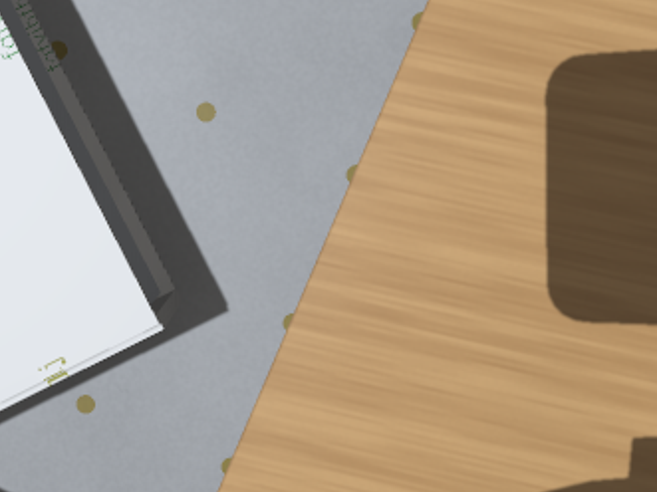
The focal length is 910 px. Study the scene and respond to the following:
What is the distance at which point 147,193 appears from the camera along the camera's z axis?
0.417ft

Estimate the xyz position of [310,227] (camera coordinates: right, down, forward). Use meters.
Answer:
(-0.003, -0.003, 0.129)

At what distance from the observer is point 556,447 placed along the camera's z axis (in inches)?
5.29

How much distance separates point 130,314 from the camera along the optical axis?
0.11 metres

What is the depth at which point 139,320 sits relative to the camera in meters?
0.11

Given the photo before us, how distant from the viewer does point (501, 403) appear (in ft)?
0.44

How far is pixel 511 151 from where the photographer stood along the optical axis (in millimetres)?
129

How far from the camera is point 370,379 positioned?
132 millimetres

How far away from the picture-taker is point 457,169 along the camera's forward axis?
129mm

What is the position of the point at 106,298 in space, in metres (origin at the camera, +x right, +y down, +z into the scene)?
(-0.027, 0.006, 0.108)

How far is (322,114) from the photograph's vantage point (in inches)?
4.99
